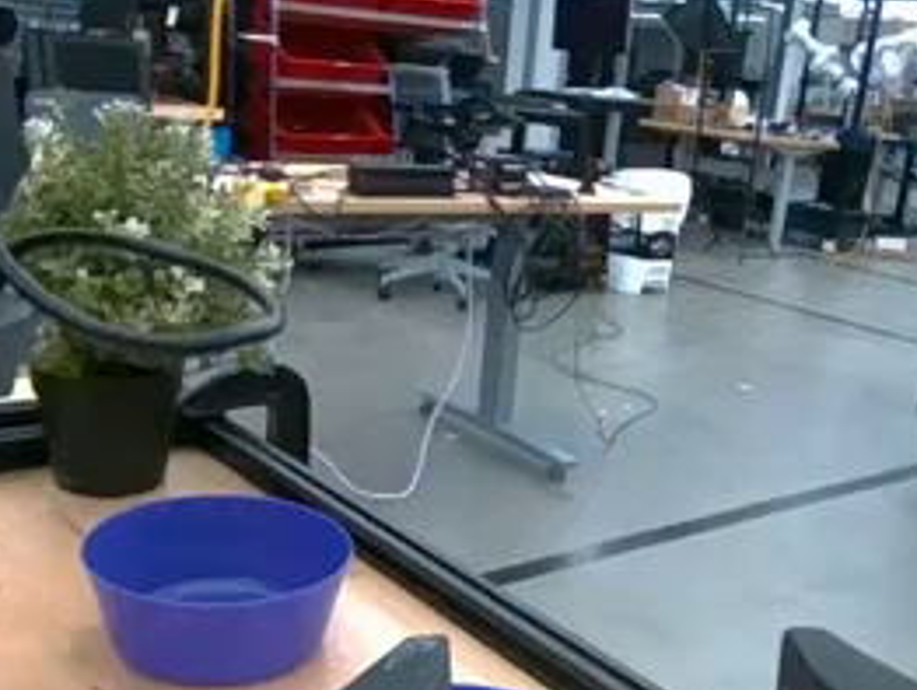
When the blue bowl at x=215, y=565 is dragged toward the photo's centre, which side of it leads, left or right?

right

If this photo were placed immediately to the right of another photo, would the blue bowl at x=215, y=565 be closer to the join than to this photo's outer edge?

yes

